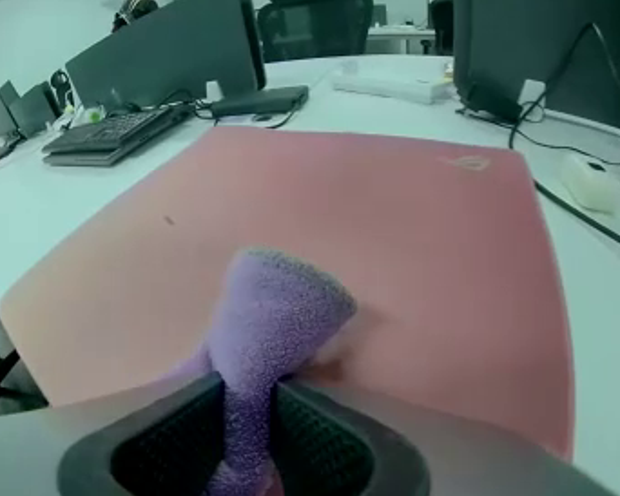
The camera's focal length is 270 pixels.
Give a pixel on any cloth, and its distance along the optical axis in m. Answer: (260, 359), 0.094 m
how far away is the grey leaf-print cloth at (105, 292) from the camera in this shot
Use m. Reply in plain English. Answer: No grey leaf-print cloth in view, so I can't say.
